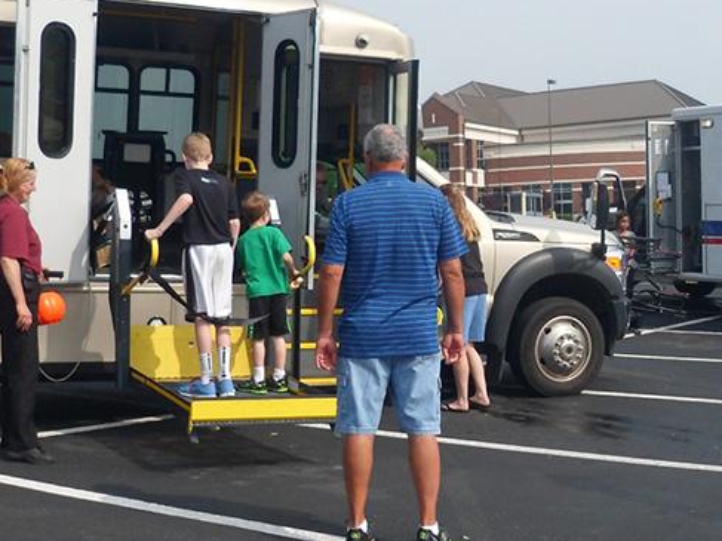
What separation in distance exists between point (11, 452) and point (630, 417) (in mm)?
4062

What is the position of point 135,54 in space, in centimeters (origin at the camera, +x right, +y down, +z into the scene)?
(-169, -163, 1021)

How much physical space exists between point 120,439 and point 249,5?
295 cm

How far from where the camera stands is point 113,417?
9.22 m

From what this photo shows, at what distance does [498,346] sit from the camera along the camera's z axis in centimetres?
973

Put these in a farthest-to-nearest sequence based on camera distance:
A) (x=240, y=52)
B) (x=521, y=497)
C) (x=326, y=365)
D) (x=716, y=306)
(x=716, y=306), (x=240, y=52), (x=521, y=497), (x=326, y=365)

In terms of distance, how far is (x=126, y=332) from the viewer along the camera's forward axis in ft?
26.8

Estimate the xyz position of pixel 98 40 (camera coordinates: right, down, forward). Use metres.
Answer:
(-1.94, -1.71, 10.12)

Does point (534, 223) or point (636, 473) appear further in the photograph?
point (534, 223)

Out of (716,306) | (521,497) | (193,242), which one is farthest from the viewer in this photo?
(716,306)

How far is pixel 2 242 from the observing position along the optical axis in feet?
24.0

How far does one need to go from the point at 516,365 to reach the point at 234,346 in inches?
94.6

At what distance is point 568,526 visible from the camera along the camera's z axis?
5990 millimetres

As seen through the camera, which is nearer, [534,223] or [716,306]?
[534,223]

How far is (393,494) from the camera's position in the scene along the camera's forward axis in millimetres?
6661

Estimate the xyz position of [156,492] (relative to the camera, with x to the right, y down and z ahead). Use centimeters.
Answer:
(-101, 110, 677)

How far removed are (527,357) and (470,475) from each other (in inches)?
112

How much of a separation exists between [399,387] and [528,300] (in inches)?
186

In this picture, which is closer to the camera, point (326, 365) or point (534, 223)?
point (326, 365)

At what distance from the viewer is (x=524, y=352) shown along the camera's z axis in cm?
987

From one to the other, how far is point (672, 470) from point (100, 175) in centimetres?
455

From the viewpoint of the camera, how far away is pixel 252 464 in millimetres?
7493

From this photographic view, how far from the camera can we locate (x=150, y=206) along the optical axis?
409 inches
